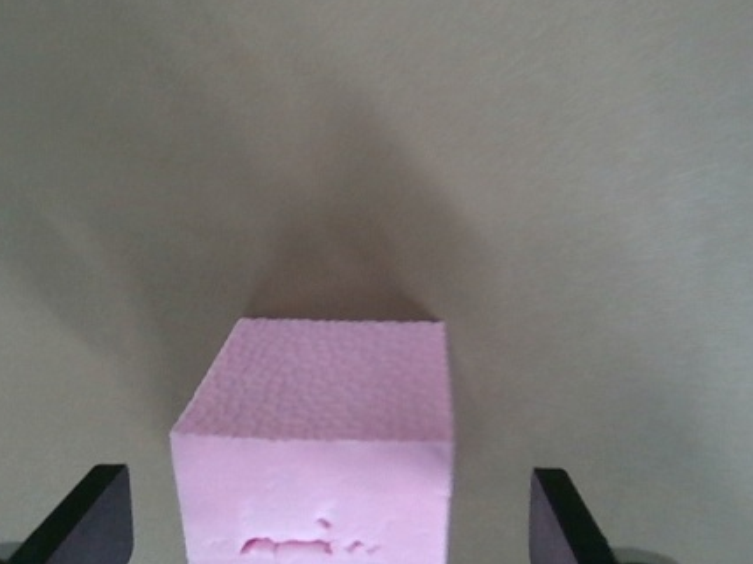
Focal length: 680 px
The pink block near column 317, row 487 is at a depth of 14.3 cm.
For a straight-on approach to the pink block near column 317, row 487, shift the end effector 0.1 cm left and 1.4 cm up.
